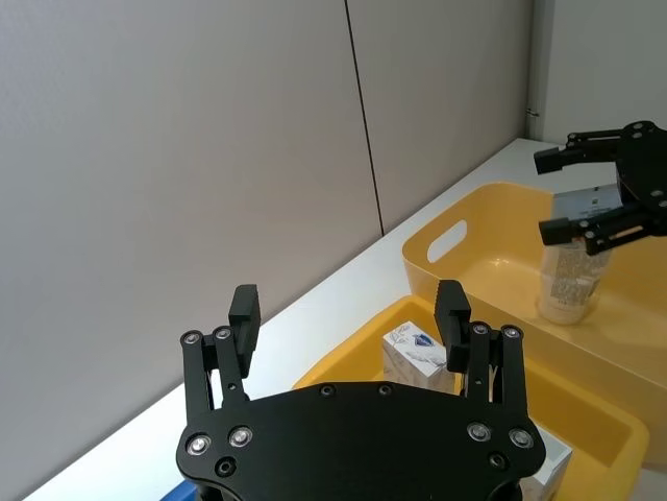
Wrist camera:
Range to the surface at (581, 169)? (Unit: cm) 74.0 cm
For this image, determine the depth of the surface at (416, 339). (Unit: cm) 36.0 cm
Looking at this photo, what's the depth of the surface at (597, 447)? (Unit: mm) 343 mm
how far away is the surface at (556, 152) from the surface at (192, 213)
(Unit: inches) 13.5 in
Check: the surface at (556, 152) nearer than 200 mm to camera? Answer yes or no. No
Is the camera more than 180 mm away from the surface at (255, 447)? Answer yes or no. No
